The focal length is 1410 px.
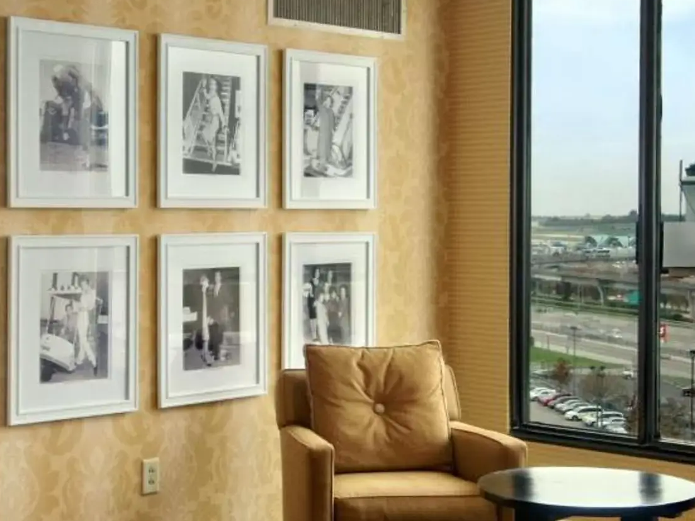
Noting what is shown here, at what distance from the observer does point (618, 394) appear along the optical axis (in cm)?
622

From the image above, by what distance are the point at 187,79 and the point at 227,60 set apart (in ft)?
0.78

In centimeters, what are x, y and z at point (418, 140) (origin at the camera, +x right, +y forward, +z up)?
(32, 661, 55)

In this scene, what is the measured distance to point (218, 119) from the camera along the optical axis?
566 centimetres

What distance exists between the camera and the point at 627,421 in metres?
6.20

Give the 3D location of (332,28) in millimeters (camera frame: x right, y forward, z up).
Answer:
(-70, 6144, 990)

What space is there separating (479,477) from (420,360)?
1.81 feet

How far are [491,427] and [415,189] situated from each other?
1.15 meters

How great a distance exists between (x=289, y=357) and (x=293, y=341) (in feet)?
0.22

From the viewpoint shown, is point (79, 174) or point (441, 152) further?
point (441, 152)

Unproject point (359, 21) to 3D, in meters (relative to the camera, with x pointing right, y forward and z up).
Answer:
(0.04, 6.26, 1.04)

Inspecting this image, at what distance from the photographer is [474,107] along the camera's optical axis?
663cm

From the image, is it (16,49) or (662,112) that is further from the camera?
(662,112)

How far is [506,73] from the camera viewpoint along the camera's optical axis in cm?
652

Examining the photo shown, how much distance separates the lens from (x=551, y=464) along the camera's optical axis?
6.42m

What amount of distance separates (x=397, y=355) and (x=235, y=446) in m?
0.77

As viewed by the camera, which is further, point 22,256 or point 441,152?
point 441,152

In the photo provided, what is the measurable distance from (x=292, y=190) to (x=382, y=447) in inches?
47.6

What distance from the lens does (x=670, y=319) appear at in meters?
6.06

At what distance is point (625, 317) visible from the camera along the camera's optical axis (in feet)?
20.3

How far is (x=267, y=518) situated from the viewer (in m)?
5.82
